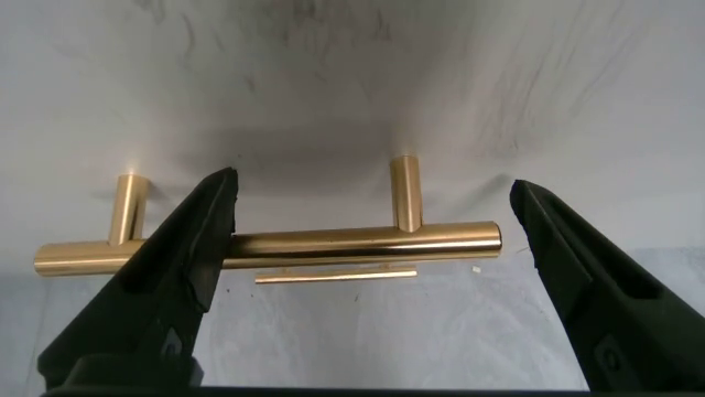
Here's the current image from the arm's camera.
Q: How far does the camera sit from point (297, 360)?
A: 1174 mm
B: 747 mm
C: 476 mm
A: C
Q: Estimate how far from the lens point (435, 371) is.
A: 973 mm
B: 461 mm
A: B
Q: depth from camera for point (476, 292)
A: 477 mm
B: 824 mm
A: A
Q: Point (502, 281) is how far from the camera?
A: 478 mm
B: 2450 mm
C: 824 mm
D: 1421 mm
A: A
